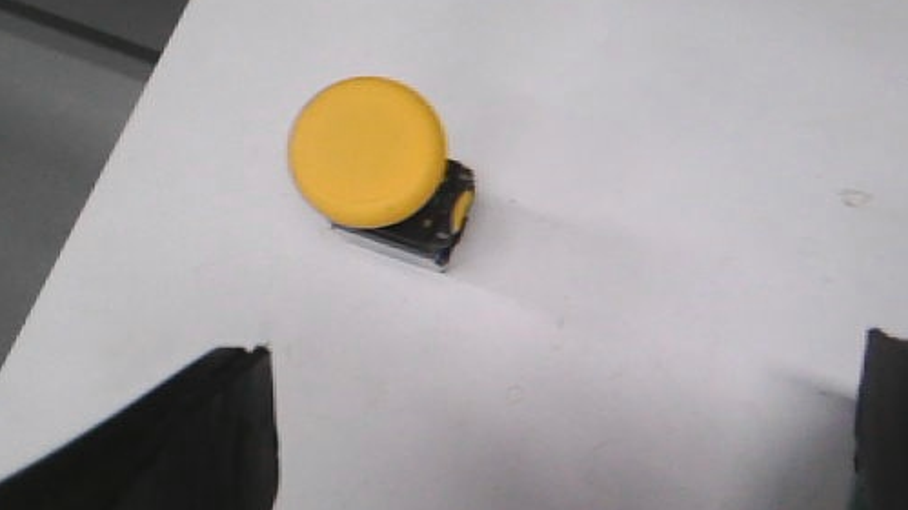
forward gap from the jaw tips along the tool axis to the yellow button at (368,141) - 10.7 centimetres
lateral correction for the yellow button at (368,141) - Left
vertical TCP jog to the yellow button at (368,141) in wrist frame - Up: 1.0 centimetres
